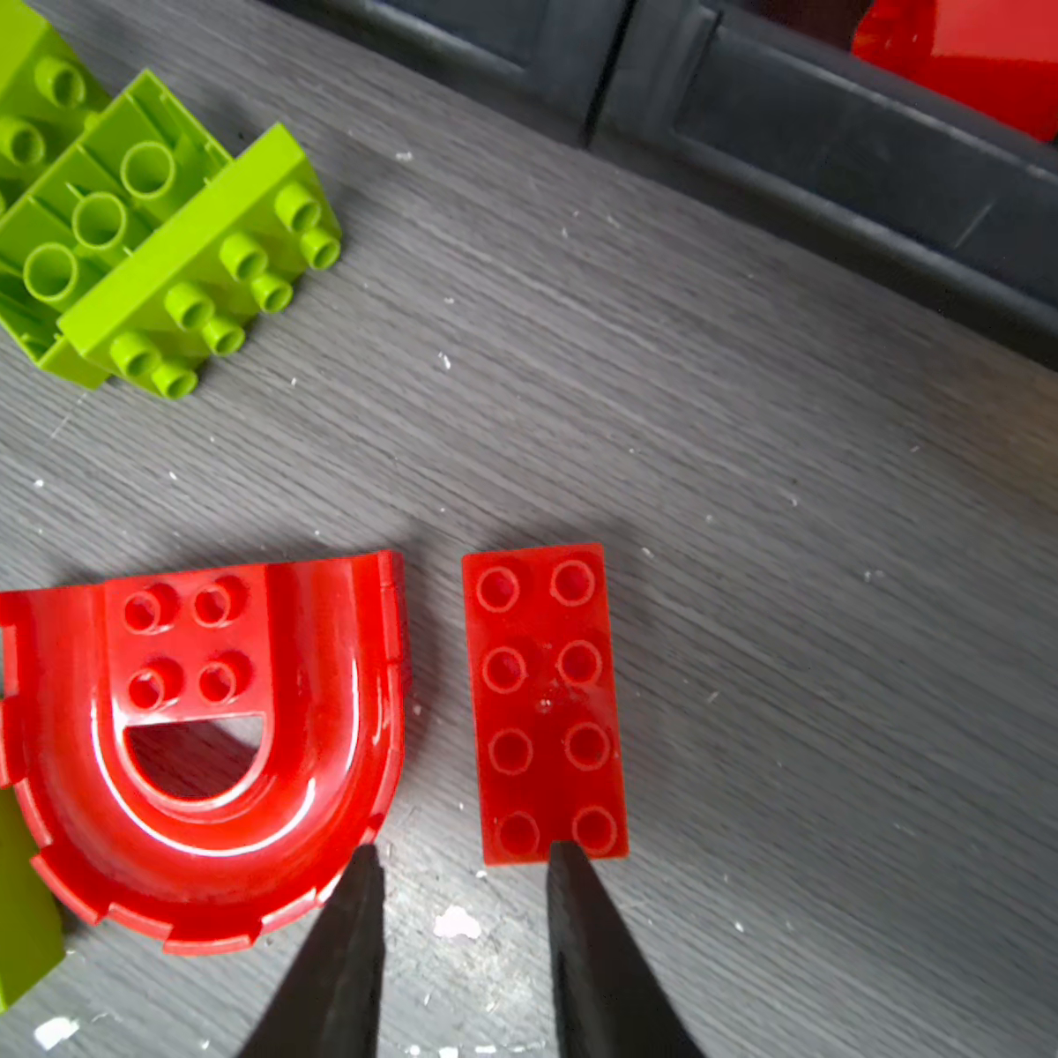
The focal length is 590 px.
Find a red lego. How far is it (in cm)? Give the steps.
Position in the image: (539, 629)
Edge pixels: (474, 710), (616, 700)
Size in the image = sqrt((616 - 474)^2 + (710 - 700)^2) = 142 px
Physical size: about 3.0 cm
Depth = focal length * physical size / size in the image = 590 * 3.0 / 142 = 12.5 cm
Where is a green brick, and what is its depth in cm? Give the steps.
Position in the image: (128, 174)
Edge pixels: (14, 338), (209, 135)
Size in the image = sqrt((209 - 14)^2 + (338 - 135)^2) = 281 px
Physical size: about 6.3 cm
Depth = focal length * physical size / size in the image = 590 * 6.3 / 281 = 13.2 cm
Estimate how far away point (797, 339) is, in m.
0.15
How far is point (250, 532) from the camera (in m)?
0.15
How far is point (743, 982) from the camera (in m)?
0.14
